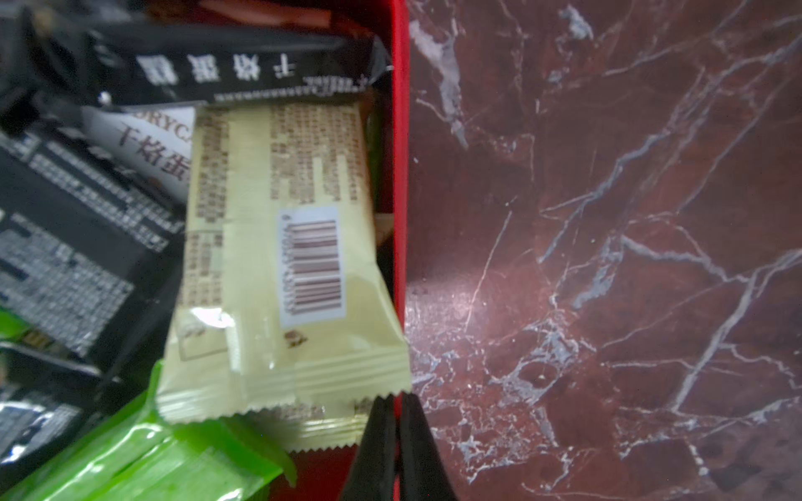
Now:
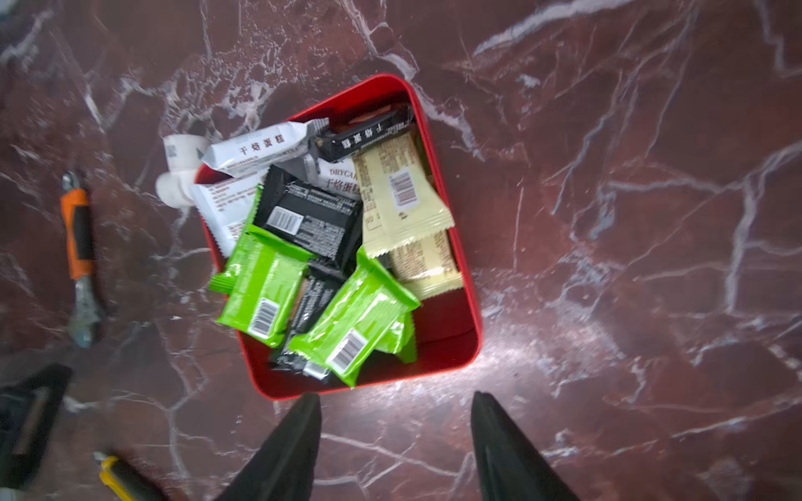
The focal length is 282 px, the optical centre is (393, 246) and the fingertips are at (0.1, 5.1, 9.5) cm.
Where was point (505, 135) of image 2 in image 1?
[512, 112]
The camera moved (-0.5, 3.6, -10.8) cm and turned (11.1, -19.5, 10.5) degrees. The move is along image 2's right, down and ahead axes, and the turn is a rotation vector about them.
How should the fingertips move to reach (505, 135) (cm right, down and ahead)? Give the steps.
In image 1: (512, 112)
Lens distortion: small
Corrected for the turn = (512, 112) rotated by (-11.1, 19.5, -10.5) degrees = (604, 123)
Parallax in x = 604 − 505 = 99 px
Pixels from centre = 604 − 393 = 211 px
Depth = (focal length × move right − pixels from centre × move ahead) / parallax = (282 × (-0.5) − 211 × (-10.8)) / 99 = (-141 − (-2278.8)) / 99 = 2137.8 / 99 = 21.6 cm
Right of the camera ≈ 8.6 cm
Down from the camera ≈ -7.9 cm
From the fingertips = (right, down, depth) − fingertips = (8.6, -7.9, 21.6) − (0.1, 5.1, 9.5) = (8.5, -13.0, 12.1) cm
Is that point where the fingertips would close? no
